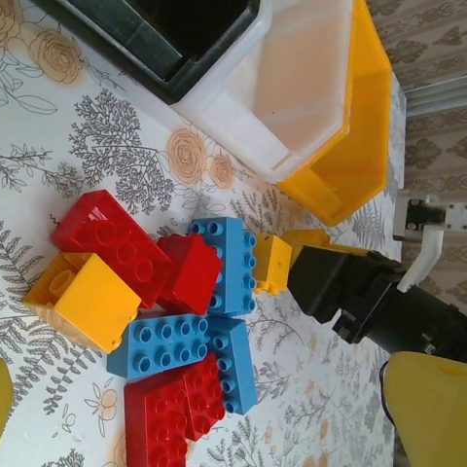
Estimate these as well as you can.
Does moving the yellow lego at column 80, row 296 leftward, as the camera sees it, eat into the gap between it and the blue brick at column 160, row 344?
No.
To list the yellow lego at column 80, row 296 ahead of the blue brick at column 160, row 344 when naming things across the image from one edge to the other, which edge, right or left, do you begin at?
Left.
